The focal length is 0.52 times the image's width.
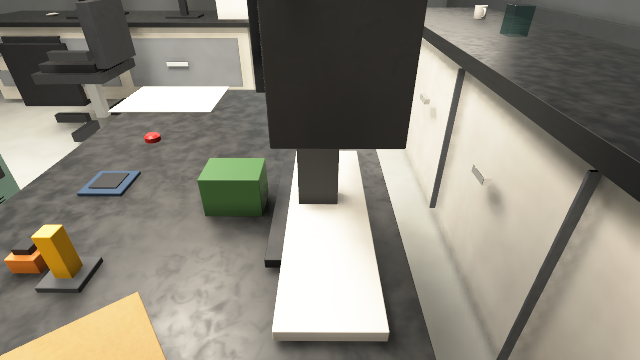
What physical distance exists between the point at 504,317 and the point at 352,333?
3.193 ft

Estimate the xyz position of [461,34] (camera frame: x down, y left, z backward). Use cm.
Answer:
(-69.7, -67.7, -164.9)

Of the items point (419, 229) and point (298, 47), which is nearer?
point (298, 47)

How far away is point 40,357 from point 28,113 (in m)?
3.770

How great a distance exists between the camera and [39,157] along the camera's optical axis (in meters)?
2.512

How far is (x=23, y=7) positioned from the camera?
3971mm

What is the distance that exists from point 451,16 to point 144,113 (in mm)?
1931

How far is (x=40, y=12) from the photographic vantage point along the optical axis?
358.5 cm

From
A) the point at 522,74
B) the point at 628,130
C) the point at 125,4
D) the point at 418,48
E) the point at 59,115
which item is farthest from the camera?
the point at 125,4

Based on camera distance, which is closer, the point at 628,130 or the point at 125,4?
the point at 628,130

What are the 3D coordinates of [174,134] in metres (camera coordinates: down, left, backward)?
(-0.139, 0.444, -1.050)

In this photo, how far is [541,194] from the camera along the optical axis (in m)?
0.992

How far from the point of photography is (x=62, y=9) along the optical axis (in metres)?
3.980

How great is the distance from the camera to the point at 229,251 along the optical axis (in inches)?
24.65

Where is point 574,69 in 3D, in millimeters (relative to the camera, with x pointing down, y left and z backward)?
(-357, -823, -1113)

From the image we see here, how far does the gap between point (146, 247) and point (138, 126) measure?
61.1 cm

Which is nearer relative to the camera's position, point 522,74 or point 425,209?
point 522,74

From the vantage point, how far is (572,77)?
40.80 inches

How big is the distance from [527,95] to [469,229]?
0.707 meters

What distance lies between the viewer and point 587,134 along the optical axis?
2.351ft

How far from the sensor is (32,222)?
0.696 m

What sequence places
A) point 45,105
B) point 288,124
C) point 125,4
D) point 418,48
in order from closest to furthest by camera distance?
point 418,48 < point 288,124 < point 45,105 < point 125,4

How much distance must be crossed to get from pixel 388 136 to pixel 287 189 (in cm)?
42.2
